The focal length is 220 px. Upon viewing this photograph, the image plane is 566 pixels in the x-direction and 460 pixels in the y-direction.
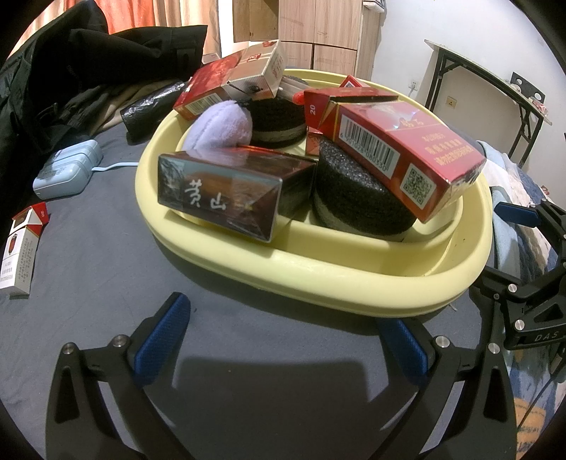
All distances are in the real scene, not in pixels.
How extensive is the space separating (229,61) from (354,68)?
1619mm

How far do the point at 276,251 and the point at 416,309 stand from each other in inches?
2.17

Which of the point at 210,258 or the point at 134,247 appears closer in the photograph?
the point at 210,258

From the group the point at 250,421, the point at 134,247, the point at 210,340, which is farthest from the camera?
the point at 134,247

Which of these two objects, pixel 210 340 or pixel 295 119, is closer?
pixel 210 340

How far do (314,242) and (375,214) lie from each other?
0.094 feet

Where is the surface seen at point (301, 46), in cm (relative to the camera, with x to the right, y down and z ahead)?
(17.2, -149.3, 126.8)

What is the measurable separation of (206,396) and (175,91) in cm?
28.6

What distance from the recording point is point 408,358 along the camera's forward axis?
0.220ft

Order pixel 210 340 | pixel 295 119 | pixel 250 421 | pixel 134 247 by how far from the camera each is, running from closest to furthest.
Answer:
pixel 250 421, pixel 210 340, pixel 134 247, pixel 295 119

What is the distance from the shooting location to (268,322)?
0.10 m

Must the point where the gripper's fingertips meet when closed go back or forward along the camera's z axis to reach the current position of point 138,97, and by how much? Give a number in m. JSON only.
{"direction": "forward", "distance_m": 0.107}

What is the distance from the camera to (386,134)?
2.64 inches

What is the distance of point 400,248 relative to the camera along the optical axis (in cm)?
7.6

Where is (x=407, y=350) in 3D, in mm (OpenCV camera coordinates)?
(52, 47, 69)

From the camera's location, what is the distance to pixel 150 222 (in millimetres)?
89

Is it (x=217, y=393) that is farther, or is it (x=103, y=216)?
(x=103, y=216)

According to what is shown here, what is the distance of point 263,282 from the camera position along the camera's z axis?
7.4cm

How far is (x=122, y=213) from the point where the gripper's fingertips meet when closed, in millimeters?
136

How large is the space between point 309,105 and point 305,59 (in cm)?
183.7

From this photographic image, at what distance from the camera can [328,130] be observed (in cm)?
9.5

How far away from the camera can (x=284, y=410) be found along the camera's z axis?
7.3 centimetres

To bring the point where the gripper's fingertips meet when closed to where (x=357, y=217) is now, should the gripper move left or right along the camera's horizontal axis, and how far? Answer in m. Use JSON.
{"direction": "right", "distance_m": 0.033}

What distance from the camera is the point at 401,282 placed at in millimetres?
65

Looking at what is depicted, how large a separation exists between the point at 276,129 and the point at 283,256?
0.11 meters

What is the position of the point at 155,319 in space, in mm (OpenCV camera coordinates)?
(-53, 36, 78)

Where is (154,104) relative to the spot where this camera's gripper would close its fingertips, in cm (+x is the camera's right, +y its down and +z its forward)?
(-14.6, -18.5, 5.9)
